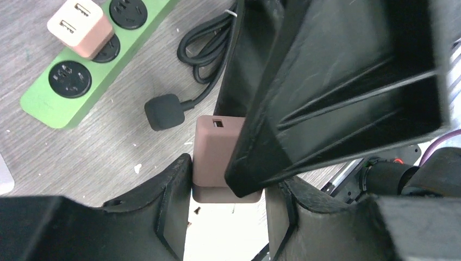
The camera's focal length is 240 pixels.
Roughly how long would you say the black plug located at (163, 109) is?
About 2.1in

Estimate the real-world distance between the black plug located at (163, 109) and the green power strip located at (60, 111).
About 3.8in

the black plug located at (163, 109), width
About 1.3in

